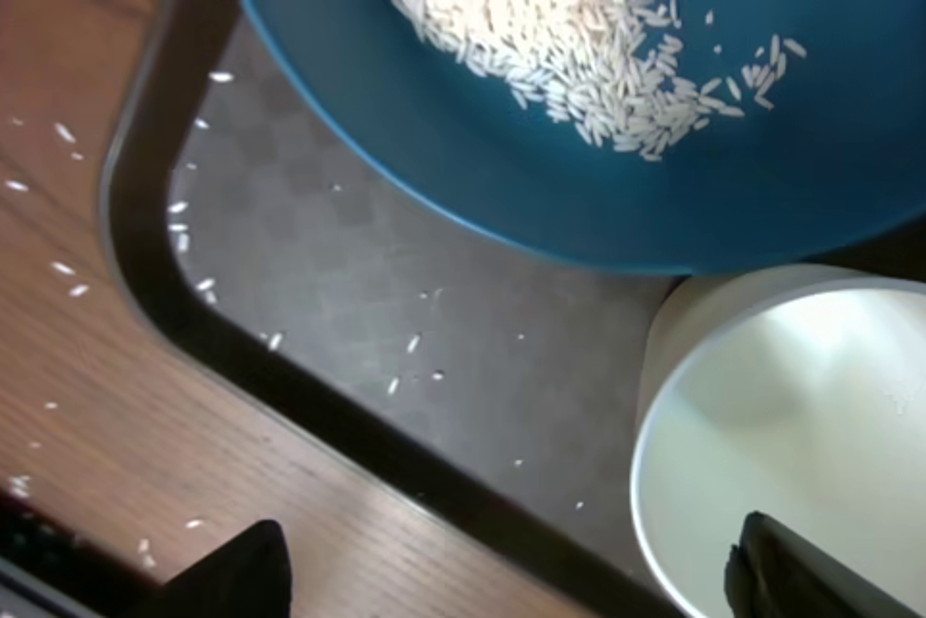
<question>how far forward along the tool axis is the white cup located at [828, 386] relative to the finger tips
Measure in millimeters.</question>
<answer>The white cup located at [828, 386]: 92 mm.</answer>
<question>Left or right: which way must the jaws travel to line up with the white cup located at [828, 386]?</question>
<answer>Right, judging by the image.</answer>
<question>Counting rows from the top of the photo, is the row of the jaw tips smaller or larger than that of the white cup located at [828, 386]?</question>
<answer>The row number is larger for the jaw tips.</answer>
